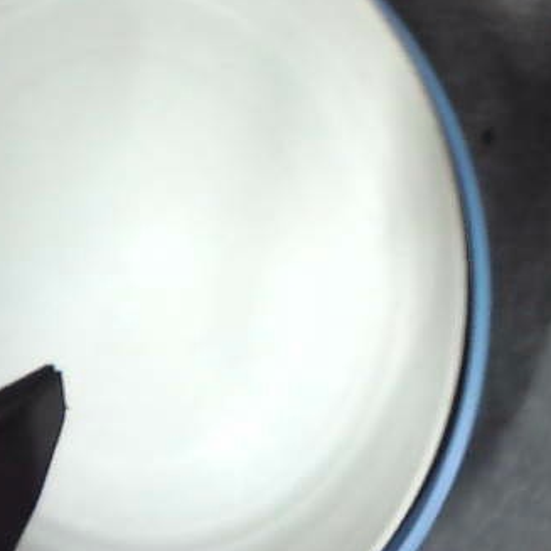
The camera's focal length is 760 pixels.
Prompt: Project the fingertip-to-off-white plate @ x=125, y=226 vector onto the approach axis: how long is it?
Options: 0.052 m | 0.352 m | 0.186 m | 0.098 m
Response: 0.098 m

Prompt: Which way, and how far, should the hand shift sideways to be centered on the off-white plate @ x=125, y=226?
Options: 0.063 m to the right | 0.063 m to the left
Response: 0.063 m to the left

